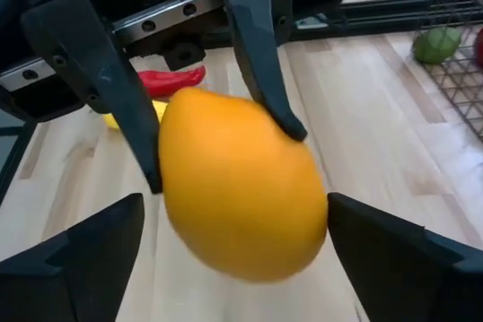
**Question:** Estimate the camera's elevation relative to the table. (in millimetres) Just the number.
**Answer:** 278

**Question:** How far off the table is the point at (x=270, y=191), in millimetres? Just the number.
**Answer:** 206

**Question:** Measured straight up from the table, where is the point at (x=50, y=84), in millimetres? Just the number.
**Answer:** 186

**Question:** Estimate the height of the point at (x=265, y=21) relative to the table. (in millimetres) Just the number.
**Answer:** 225

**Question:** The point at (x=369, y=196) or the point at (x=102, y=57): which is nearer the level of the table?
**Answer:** point at (x=369, y=196)

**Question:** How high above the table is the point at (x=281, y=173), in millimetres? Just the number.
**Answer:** 208

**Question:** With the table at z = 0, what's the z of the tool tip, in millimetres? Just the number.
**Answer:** 179

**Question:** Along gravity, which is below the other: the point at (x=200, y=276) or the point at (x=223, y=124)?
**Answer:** point at (x=200, y=276)

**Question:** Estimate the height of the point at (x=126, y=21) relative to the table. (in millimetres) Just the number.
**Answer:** 215

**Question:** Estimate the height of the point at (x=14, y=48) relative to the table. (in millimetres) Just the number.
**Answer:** 211

